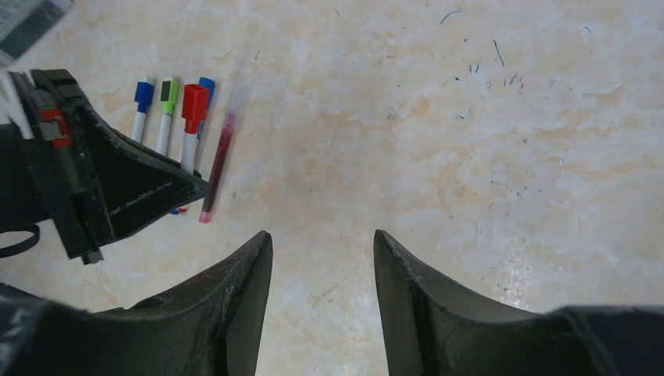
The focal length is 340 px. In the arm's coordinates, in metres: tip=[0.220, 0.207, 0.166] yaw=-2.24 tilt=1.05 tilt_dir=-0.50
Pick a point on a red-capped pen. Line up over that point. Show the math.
Red-capped pen: pixel (194, 109)
Where the gripper would land: (376, 240)
Error right in the picture ≈ -0.173 m
Error up in the picture ≈ 0.128 m
Picture right, in the arm's axes = (cos(yaw), sin(yaw)) = (cos(-2.24), sin(-2.24)) = (-0.620, -0.784)
Picture up, in the arm's axes = (-sin(yaw), cos(yaw)) = (0.784, -0.620)
Move = error right * picture right + error up * picture up = -0.173 * (-0.620, -0.784) + 0.128 * (0.784, -0.620) = (0.208, 0.056) m
New position = tip + move = (0.220, 0.207) + (0.208, 0.056) = (0.428, 0.263) m
Distance to move = sqrt(0.208^2 + 0.056^2) = 0.215 m
Lined up already (within 0.02 m)? 0.215 >= 0.02, so no
